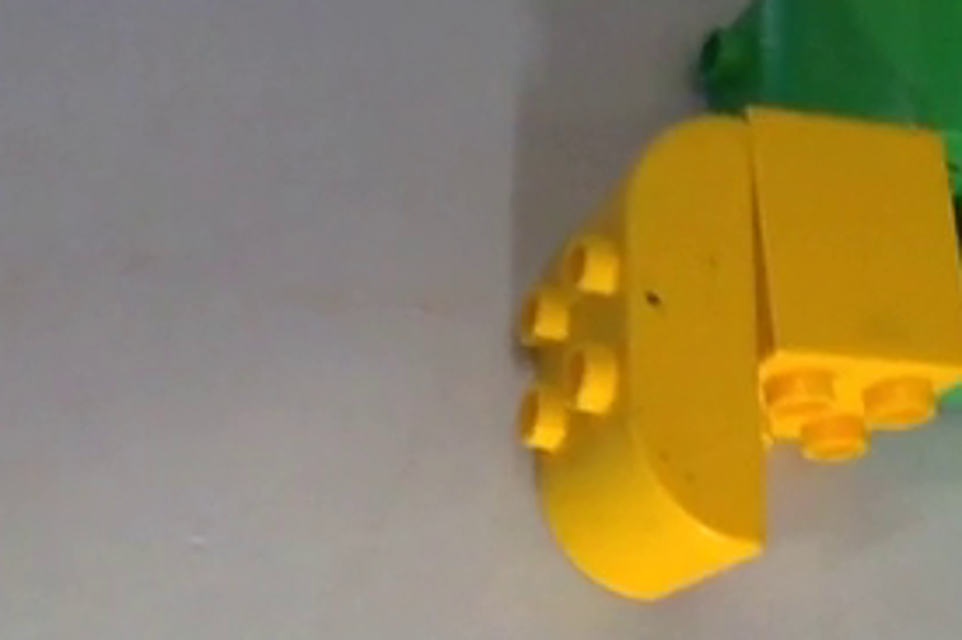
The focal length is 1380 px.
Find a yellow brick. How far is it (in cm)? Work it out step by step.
Position in the image: (862, 288)
Endpoints: (857, 123), (870, 434)
Apparent size = sqrt((870 - 857)**2 + (434 - 123)**2) = 311 px
Physical size ~ 4.5 cm
Depth = focal length * physical size / apparent size = 1380 * 4.5 / 311 = 20.0 cm
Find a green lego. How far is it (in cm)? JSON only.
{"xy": [879, 40], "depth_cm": 20.8}
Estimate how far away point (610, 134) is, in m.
0.228
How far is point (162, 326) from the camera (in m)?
0.201
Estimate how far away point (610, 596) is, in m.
0.205
